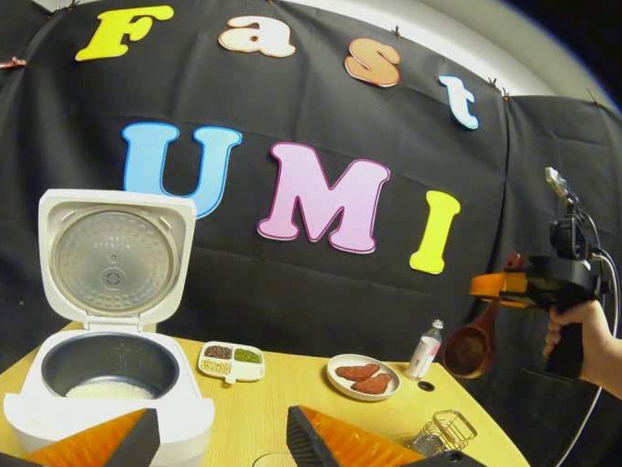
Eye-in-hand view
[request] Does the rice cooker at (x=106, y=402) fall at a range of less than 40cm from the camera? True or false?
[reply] true
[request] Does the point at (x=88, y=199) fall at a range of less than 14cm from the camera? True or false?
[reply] false
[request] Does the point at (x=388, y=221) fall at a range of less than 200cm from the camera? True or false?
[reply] true
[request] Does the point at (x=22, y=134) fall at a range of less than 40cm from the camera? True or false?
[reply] false
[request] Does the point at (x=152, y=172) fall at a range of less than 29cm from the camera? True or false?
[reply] false
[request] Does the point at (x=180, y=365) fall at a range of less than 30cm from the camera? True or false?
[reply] false
